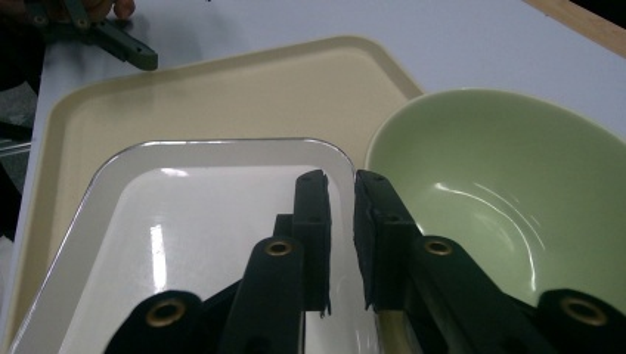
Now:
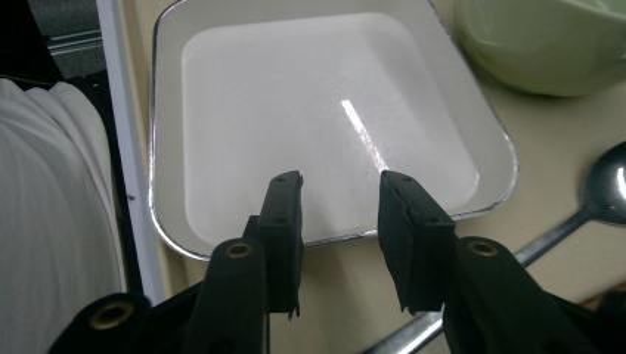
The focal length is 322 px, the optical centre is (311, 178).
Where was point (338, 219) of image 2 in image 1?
out of view
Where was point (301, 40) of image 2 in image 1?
[217, 243]
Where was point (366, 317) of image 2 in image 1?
out of view
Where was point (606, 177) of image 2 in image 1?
out of view
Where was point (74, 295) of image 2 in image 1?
out of view
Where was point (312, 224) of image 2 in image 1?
out of view
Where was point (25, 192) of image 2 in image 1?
out of view
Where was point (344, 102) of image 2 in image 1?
hidden
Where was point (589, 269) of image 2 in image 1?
out of view
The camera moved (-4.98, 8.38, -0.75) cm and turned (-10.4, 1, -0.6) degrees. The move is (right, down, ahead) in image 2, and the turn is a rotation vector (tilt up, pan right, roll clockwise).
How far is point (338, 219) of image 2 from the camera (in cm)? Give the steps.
In image 1: out of view, so can't triangulate
Depth ≈ 13.9 cm
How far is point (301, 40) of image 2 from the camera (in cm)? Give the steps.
In image 1: (217, 243)
Lens distortion: small
Corrected for the turn = (217, 243) rotated by (10.4, -1, 0.6) degrees = (212, 183)
Shift in y = 183 - 40 = 143 px
Pixels from centre = 183 - 178 = 5 px
Depth = (focal length · move down - pixels from centre · move ahead) / shift = (322 · 8.38 - 5 · (-0.75)) / 143 = (2698.36 - (-3.75)) / 143 = 2702.11 / 143 = 18.9 cm
